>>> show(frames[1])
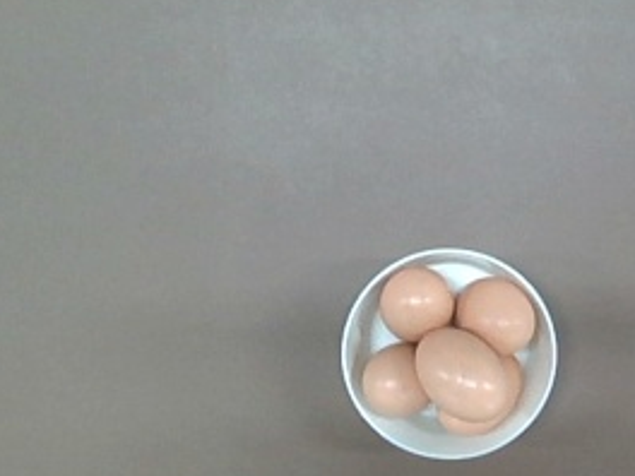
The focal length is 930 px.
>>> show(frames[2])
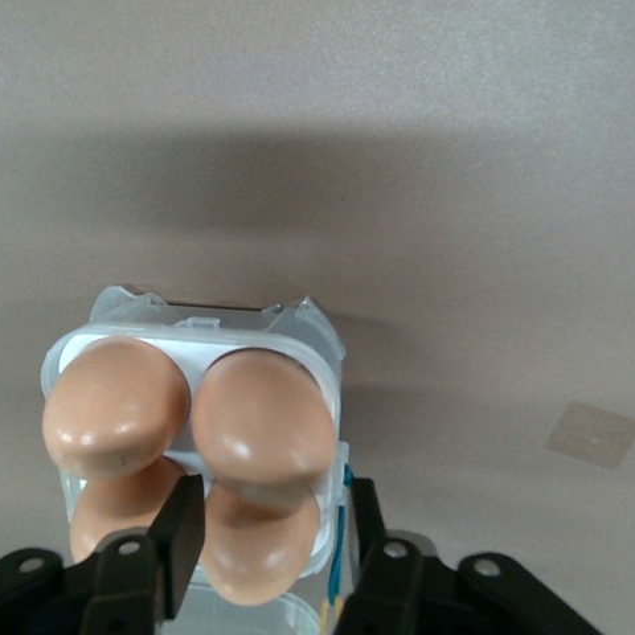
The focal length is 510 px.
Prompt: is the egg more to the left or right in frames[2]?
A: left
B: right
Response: A: left

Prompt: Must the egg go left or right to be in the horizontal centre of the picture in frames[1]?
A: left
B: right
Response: A: left

